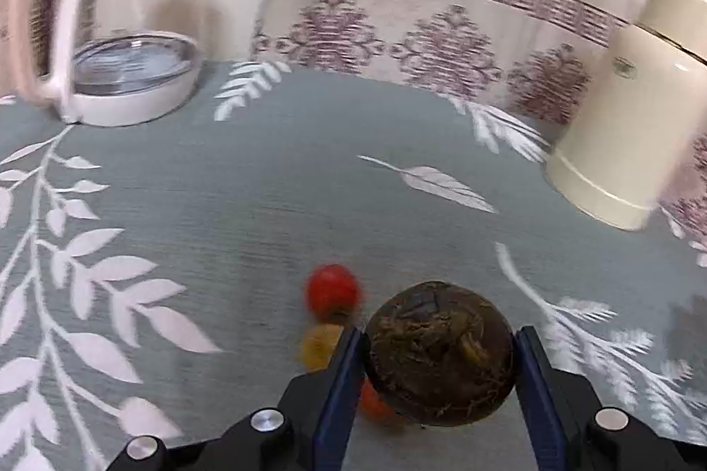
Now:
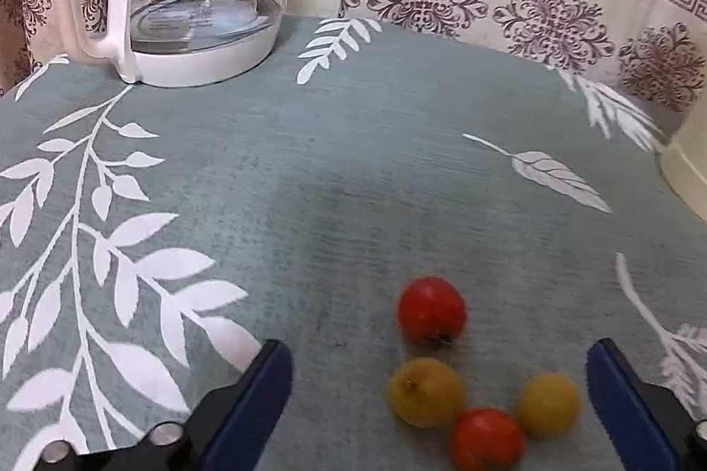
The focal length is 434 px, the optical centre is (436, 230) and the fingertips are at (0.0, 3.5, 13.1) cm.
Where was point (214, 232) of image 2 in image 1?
[155, 241]
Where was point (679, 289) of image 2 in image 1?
[563, 270]
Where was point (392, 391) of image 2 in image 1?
[303, 354]
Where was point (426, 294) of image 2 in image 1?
[327, 279]
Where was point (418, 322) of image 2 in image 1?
[321, 301]
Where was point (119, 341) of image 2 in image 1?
[78, 331]
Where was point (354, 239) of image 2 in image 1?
[270, 242]
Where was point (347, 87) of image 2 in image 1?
[260, 122]
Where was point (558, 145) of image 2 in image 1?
[449, 161]
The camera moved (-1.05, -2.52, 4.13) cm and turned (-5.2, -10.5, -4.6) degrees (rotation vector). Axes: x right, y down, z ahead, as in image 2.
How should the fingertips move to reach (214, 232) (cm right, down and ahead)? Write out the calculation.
Match in image 1: (155, 241)
Lens distortion: noticeable, but triangulation still works here
Corrected for the turn = (155, 241) rotated by (5.2, 10.5, 4.6) degrees = (258, 185)
Parallax in y = 185 - 232 = -47 px
Pixels from centre = 185 - 230 = -45 px
Depth = (focal length · move down - pixels from centre · move ahead) / parallax = (434 · (-2.52) - (-45) · 4.13) / (-47) = (-1093.68 - (-185.85)) / (-47) = -907.83 / (-47) = 19.3 cm
Right of the camera ≈ -10.9 cm
Down from the camera ≈ 0.1 cm
Offset = (right, down, depth) - fingertips = (-10.9, 0.1, 19.3) - (0.0, 3.5, 13.1) = (-10.9, -3.4, 6.2) cm
Between the fingers? no
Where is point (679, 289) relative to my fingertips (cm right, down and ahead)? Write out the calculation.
Match in image 1: (563, 270)
Lens distortion: too large to triangulate
Estimated depth ≈ 24.3 cm
Right of the camera ≈ 15.5 cm
Down from the camera ≈ 3.7 cm
Offset = (right, down, depth) - fingertips = (15.5, 3.7, 24.3) - (0.0, 3.5, 13.1) = (15.5, 0.2, 11.2) cm
Between the fingers? no
